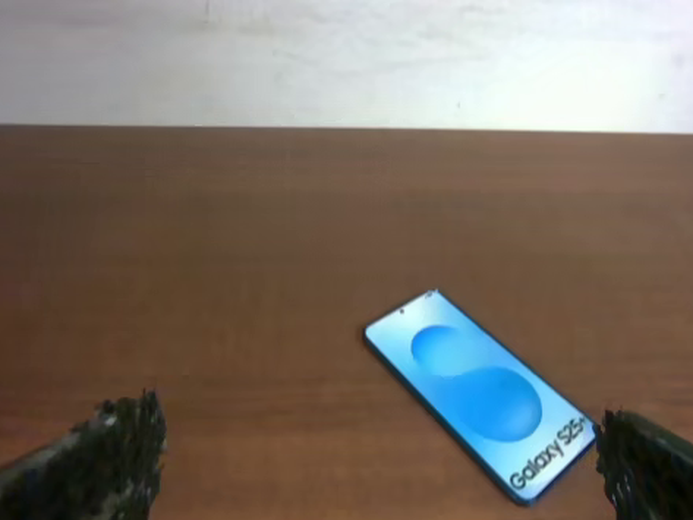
Length of the phone in cm? No need to be exact. Answer: 16 centimeters
